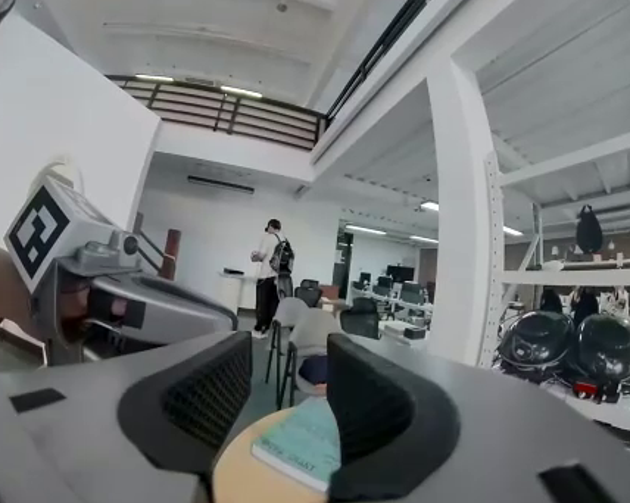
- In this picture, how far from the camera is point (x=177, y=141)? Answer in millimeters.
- Somewhere near 2613 millimeters.
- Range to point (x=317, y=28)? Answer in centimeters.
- Around 346.3 centimeters.
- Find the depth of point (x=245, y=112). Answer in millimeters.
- The depth is 3016 millimeters.
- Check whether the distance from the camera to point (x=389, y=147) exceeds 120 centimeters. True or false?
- True.
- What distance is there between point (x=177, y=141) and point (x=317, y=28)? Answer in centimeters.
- Around 393.9 centimeters, point to point.
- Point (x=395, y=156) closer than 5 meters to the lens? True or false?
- True.
